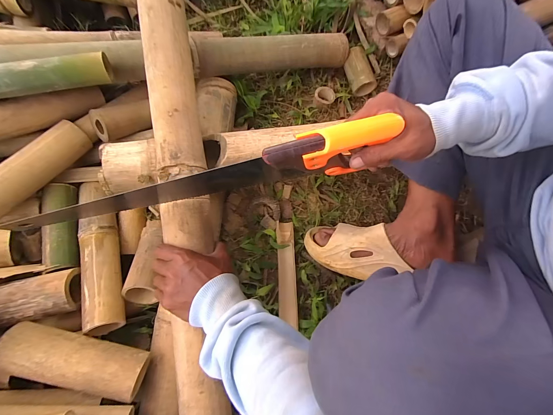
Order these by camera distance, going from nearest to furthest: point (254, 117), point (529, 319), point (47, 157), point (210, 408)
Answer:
point (529, 319)
point (210, 408)
point (47, 157)
point (254, 117)

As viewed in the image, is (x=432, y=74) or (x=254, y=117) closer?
(x=432, y=74)

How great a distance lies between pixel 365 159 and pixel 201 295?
0.260m

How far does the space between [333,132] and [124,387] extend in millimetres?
431

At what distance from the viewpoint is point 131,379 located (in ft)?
1.240

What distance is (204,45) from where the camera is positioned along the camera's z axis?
1.742 ft

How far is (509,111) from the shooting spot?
0.278 metres

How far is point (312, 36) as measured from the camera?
60.8 cm

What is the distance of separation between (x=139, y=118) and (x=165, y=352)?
42.9 cm

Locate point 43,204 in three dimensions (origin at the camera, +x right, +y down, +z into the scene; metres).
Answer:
(-0.399, -0.004, 0.468)

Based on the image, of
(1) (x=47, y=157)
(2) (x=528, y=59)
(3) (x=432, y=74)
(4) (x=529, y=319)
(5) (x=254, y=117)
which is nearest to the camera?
(4) (x=529, y=319)

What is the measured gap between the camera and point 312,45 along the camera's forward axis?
0.604 m

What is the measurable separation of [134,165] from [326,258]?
35.2cm

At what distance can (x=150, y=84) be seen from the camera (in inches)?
16.34

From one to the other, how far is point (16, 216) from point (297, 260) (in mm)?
509

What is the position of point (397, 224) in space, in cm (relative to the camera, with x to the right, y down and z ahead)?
(20.6, 2.9, 46.6)

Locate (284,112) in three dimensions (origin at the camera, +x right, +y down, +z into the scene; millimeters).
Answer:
(20, -227, 654)

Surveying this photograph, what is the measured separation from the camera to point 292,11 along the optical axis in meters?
0.670

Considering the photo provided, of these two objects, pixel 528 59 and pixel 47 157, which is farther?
pixel 47 157

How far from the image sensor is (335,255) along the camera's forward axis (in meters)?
0.481

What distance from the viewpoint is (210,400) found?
0.371 meters

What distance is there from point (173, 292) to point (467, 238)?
0.527 metres
